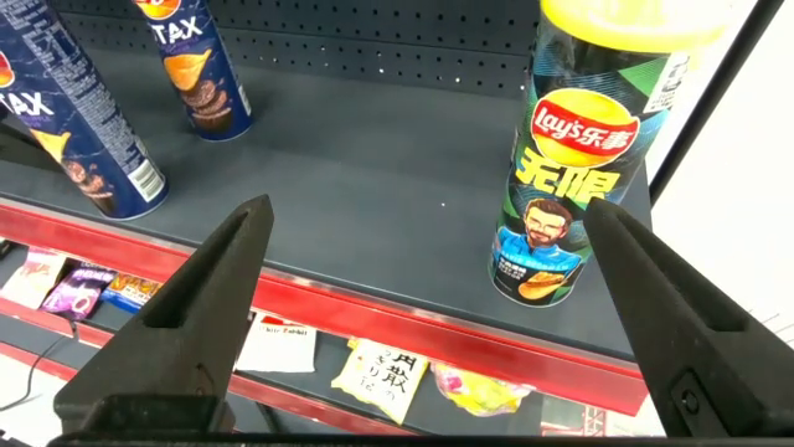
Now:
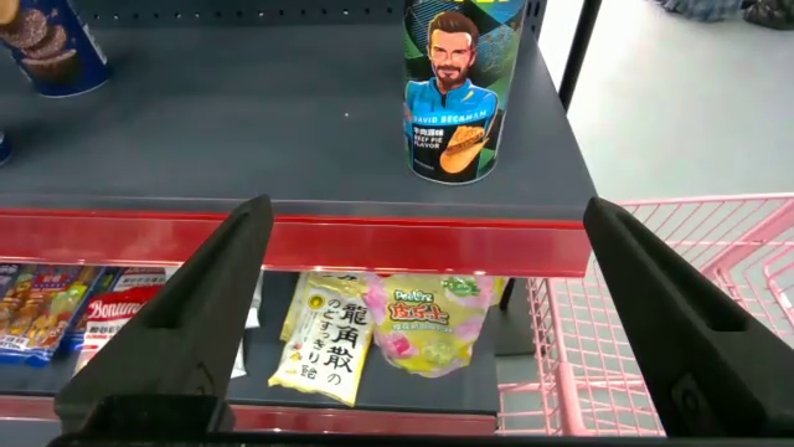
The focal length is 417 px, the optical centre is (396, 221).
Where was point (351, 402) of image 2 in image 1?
[400, 420]
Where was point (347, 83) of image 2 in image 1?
[449, 165]
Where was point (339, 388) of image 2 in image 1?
[391, 404]
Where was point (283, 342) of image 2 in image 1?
[350, 349]
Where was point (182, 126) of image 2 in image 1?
[304, 188]
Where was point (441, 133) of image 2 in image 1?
[523, 271]
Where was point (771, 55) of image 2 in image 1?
out of view
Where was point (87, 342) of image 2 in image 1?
hidden
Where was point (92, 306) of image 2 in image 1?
hidden
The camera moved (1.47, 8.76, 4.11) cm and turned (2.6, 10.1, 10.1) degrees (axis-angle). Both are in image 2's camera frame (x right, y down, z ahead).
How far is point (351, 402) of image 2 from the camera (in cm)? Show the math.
In image 1: (400, 420)
Lens distortion: small
With the camera's turn undone = (400, 420) rotated by (-2.6, -10.1, -10.1) degrees = (363, 448)
Shift in y = 448 − 402 = 46 px
Pixels from centre = 448 − 221 = 227 px
Depth = (focal length × move down − pixels from centre × move ahead) / shift = (417 × 8.76 − 227 × 4.11) / 46 = (3652.92 − 932.97) / 46 = 2719.95 / 46 = 59.1 cm
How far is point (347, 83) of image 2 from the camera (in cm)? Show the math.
In image 1: (449, 165)
Lens distortion: small
With the camera's turn undone = (449, 165) rotated by (-2.6, -10.1, -10.1) degrees = (367, 182)
Shift in y = 182 − 83 = 99 px
Pixels from centre = 182 − 221 = -39 px
Depth = (focal length × move down − pixels from centre × move ahead) / shift = (417 × 8.76 − (-39) × 4.11) / 99 = (3652.92 − (-160.29)) / 99 = 3813.21 / 99 = 38.5 cm
